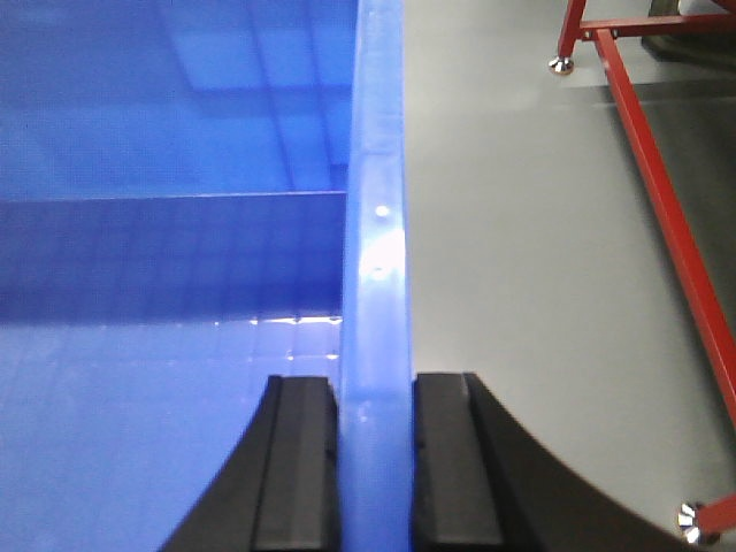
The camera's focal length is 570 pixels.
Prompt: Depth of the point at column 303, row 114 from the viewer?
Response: 0.296 metres

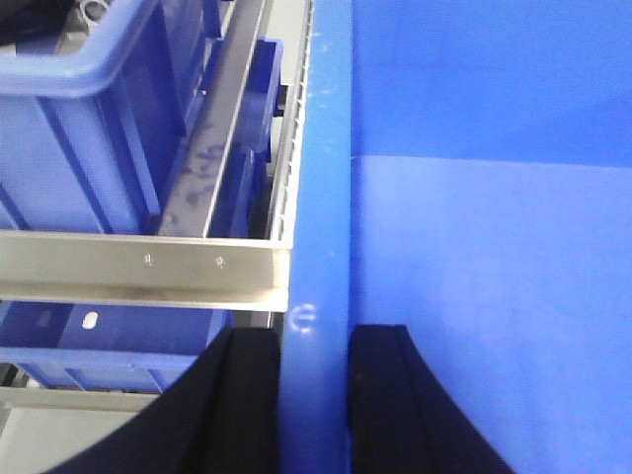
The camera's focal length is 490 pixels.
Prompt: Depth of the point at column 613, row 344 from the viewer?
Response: 0.288 metres

